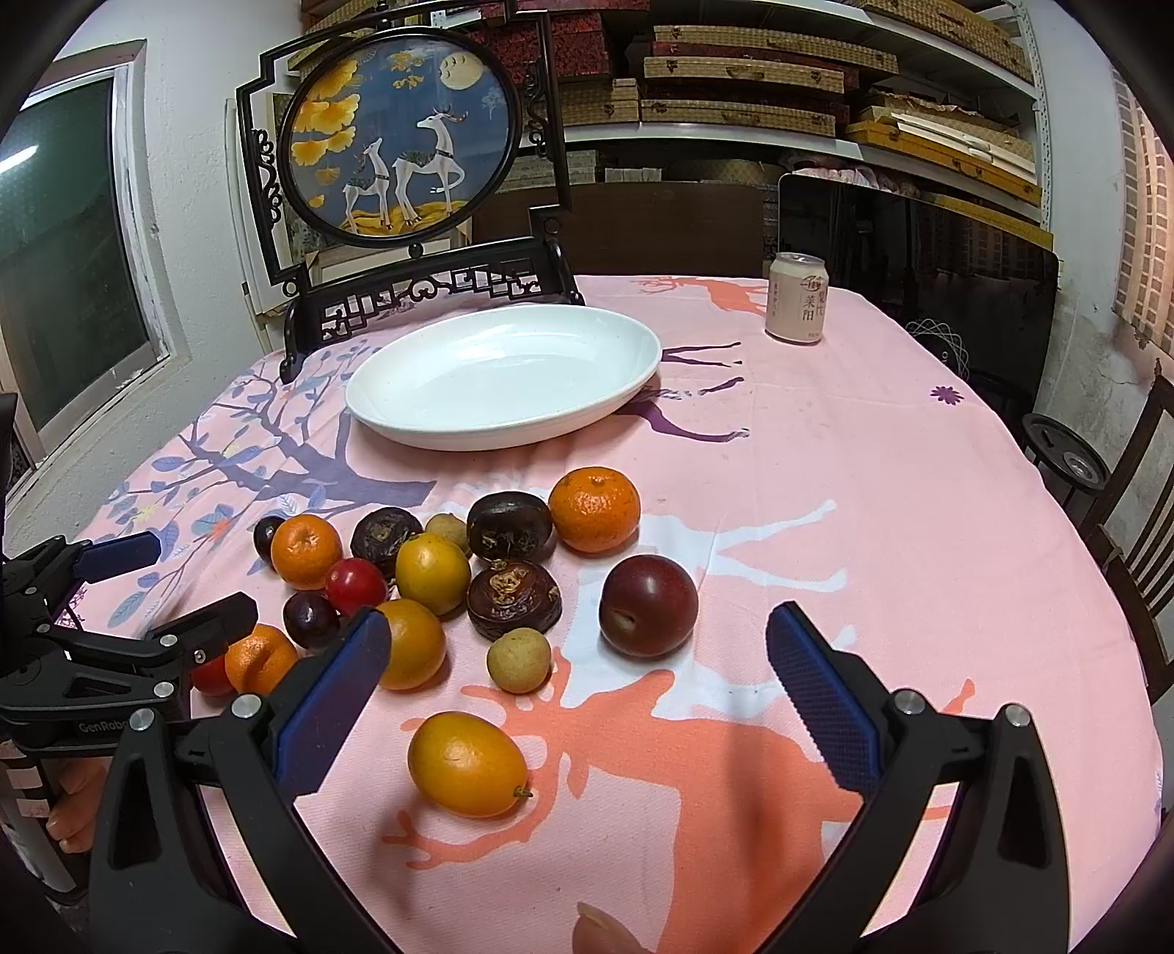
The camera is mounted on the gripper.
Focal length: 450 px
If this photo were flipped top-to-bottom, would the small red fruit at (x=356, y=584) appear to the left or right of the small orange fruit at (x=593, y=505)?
left
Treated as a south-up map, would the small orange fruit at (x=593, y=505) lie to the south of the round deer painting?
no
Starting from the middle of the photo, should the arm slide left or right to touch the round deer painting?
left
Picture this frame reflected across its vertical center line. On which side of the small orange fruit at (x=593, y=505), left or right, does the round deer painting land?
right
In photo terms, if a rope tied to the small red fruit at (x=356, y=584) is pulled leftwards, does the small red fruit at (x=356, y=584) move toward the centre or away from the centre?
away from the centre
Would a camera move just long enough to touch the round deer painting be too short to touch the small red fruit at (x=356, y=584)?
no
